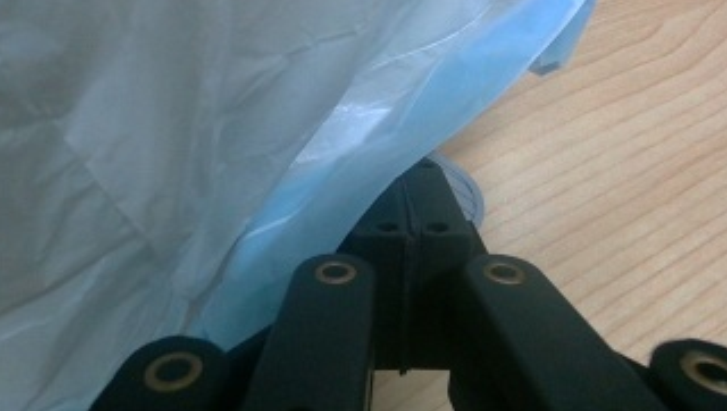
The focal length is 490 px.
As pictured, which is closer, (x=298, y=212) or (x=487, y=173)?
(x=298, y=212)

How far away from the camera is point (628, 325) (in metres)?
0.125

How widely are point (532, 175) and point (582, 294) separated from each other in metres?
0.038

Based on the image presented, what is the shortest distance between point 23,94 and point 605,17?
0.203 meters

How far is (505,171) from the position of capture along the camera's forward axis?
5.91 inches

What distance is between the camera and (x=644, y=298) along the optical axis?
129 mm

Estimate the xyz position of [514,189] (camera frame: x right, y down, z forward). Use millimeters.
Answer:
(44, -5, 147)

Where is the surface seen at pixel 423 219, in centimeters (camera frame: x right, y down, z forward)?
(1.0, 0.2, 8.2)

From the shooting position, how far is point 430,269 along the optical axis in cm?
7.9

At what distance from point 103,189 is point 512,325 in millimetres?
49

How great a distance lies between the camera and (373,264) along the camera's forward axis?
0.079 meters

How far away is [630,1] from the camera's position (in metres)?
0.194

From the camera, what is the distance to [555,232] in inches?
5.48

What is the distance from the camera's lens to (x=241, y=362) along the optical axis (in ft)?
0.204

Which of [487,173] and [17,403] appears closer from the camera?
[17,403]

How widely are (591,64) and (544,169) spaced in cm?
5.3

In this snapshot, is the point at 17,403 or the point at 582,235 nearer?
the point at 17,403
